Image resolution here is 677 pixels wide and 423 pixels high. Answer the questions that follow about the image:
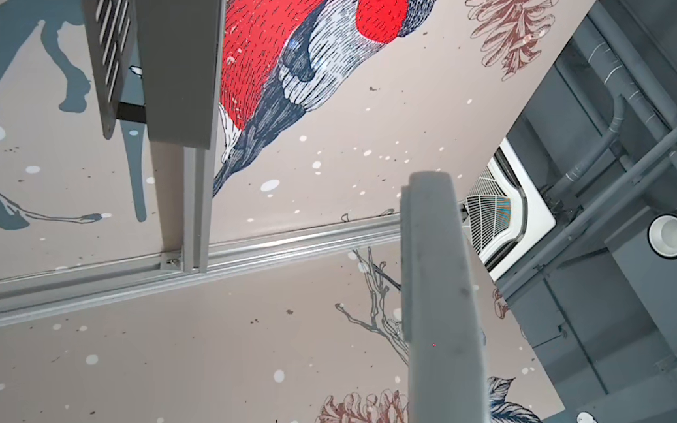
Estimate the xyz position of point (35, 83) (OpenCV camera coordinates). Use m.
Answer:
(-0.255, -0.103, 0.467)

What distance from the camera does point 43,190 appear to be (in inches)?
22.28

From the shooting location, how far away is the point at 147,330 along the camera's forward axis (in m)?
0.680

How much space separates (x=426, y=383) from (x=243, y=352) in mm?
655

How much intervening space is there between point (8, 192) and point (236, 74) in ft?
0.860

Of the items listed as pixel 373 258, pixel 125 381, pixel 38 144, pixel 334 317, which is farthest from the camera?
pixel 373 258

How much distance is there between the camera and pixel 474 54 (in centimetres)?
60.7

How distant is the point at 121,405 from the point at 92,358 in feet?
0.238

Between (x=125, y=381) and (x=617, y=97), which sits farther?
(x=617, y=97)

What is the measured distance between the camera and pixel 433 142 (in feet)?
2.422

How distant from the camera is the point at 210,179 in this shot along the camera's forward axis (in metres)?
0.566

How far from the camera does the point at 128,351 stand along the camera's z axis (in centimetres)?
66.0

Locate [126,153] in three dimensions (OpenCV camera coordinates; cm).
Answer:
(-22.2, -5.7, 55.8)

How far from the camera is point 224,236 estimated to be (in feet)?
2.440

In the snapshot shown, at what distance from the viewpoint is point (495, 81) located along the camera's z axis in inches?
26.36

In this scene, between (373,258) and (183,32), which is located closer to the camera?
(183,32)

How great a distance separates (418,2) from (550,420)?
2.168 feet

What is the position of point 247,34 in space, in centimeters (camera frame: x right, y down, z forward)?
(-8.2, -16.4, 48.6)

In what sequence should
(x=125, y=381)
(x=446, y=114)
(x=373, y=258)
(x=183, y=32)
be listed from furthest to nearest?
(x=373, y=258), (x=446, y=114), (x=125, y=381), (x=183, y=32)

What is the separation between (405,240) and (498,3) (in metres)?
0.552

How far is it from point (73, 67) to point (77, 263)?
301 mm

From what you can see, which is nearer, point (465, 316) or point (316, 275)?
point (465, 316)

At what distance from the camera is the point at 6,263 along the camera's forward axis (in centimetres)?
63.5
